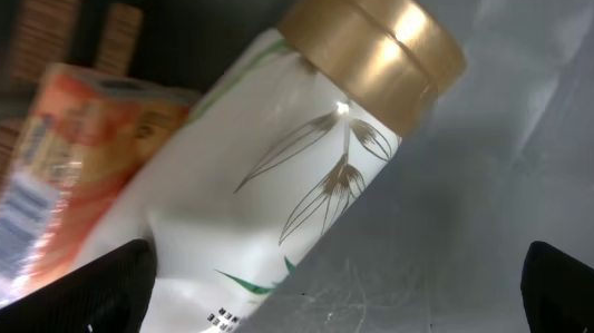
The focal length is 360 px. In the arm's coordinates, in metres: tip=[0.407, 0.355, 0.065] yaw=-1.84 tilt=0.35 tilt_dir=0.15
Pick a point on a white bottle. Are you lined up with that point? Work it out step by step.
White bottle: pixel (275, 177)
Spot straight below the gripper: (346, 206)
Offset right in the picture ≈ -0.011 m
Offset up in the picture ≈ 0.025 m
Picture right, in the arm's axes = (cos(yaw), sin(yaw)) = (cos(-1.84), sin(-1.84)) = (-0.266, -0.964)
Picture up, in the arm's axes = (-sin(yaw), cos(yaw)) = (0.964, -0.266)
Move = offset right × picture right + offset up × picture up = -0.011 × (-0.266, -0.964) + 0.025 × (0.964, -0.266) = (0.027, 0.004) m
Target = tip + move = (0.407, 0.355) + (0.027, 0.004) = (0.434, 0.359) m
Length of the move = √(0.027² + 0.004²) = 0.027 m
Lined up (within 0.02 m)? 0.027 ≥ 0.02, so no
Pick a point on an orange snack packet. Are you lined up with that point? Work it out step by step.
Orange snack packet: pixel (58, 177)
Spot straight below the gripper: (346, 206)
Offset right in the picture ≈ -0.067 m
Offset up in the picture ≈ 0.023 m
Picture right, in the arm's axes = (cos(yaw), sin(yaw)) = (cos(-1.84), sin(-1.84)) = (-0.266, -0.964)
Picture up, in the arm's axes = (-sin(yaw), cos(yaw)) = (0.964, -0.266)
Move = offset right × picture right + offset up × picture up = -0.067 × (-0.266, -0.964) + 0.023 × (0.964, -0.266) = (0.040, 0.058) m
Target = tip + move = (0.407, 0.355) + (0.040, 0.058) = (0.447, 0.413) m
Length of the move = √(0.040² + 0.058²) = 0.070 m
Lined up (within 0.02 m)? 0.070 ≥ 0.02, so no
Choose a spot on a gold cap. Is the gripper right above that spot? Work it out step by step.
Gold cap: pixel (376, 33)
Spot straight below the gripper: (346, 206)
Offset right in the picture ≈ 0.011 m
Offset up in the picture ≈ 0.058 m
Picture right, in the arm's axes = (cos(yaw), sin(yaw)) = (cos(-1.84), sin(-1.84)) = (-0.266, -0.964)
Picture up, in the arm's axes = (-sin(yaw), cos(yaw)) = (0.964, -0.266)
Move = offset right × picture right + offset up × picture up = 0.011 × (-0.266, -0.964) + 0.058 × (0.964, -0.266) = (0.053, -0.026) m
Target = tip + move = (0.407, 0.355) + (0.053, -0.026) = (0.460, 0.329) m
Length of the move = √(0.053² + (-0.026)²) = 0.059 m
Lined up (within 0.02 m)? 0.059 ≥ 0.02, so no
